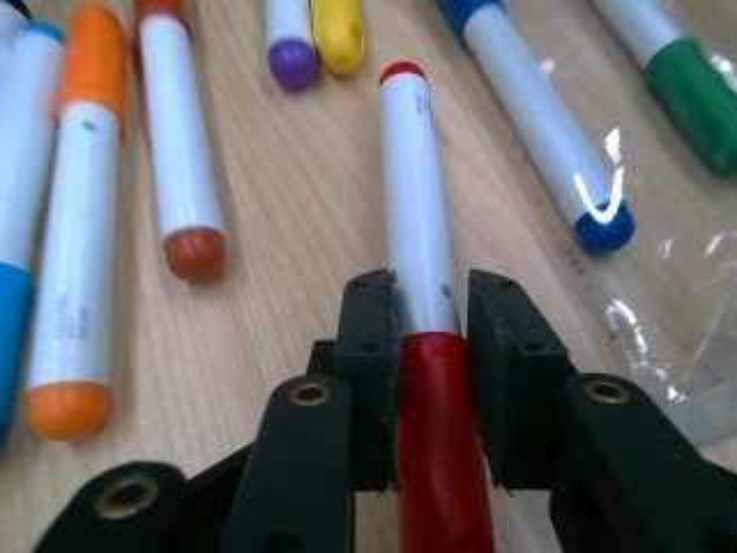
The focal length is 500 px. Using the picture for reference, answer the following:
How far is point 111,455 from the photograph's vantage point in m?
0.112

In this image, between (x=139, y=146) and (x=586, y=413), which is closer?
(x=586, y=413)

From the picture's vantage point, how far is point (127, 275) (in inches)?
5.21

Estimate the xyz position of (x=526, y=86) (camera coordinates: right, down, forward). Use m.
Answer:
(0.047, -0.057, 0.148)

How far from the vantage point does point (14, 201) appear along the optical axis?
0.127 meters

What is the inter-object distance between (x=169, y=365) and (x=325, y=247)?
4.9 cm

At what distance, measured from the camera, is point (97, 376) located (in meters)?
0.111

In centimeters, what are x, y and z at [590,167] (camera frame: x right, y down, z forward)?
(6.0, -3.0, 13.3)

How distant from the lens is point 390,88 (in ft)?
0.477

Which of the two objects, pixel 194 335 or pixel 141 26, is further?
pixel 141 26

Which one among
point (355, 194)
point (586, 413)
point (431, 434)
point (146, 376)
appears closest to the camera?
point (586, 413)

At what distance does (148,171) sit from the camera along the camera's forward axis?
5.83 inches

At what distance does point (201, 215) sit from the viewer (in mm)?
124

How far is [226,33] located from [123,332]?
11.2 centimetres

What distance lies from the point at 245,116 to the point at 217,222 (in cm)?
4.8

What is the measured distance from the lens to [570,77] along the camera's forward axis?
169mm

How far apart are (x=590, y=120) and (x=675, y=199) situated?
0.037 m

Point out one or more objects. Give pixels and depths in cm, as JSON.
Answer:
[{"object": "red marker", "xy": [415, 194], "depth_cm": 11.4}]
